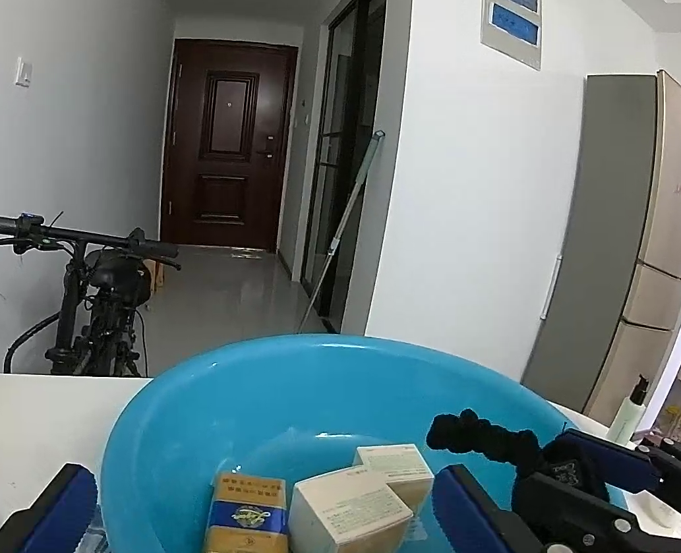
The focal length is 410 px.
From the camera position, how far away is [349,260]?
86.82 inches

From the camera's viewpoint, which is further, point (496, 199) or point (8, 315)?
point (496, 199)

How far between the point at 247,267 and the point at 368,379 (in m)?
3.40

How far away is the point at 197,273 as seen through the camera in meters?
3.29

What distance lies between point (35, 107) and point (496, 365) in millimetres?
2178

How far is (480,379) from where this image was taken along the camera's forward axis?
1.162 feet

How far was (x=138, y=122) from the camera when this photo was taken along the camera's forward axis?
2.45 meters

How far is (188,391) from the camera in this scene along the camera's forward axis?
0.27 m

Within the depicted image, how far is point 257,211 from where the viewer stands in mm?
3998

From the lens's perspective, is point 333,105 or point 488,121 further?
point 333,105

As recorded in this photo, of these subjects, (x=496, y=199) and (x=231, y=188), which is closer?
(x=496, y=199)

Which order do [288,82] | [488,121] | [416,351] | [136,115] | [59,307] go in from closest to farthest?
[416,351]
[59,307]
[488,121]
[136,115]
[288,82]

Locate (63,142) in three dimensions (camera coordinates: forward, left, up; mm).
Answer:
(1251, 1028, 584)

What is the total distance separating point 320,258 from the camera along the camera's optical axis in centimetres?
296.2

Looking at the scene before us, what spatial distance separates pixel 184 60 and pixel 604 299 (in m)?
3.90

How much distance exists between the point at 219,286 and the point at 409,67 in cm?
226.9

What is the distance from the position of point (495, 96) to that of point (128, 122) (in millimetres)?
2082

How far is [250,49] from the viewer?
352.1 centimetres

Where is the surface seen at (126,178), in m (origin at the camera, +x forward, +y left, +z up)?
(2.304, 1.335, 0.689)

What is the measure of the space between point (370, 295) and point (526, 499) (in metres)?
1.49

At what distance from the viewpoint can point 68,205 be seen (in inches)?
54.85

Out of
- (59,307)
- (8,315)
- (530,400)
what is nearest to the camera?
(530,400)

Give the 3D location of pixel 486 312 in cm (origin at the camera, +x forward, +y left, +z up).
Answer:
(174.8, -66.6, -14.0)
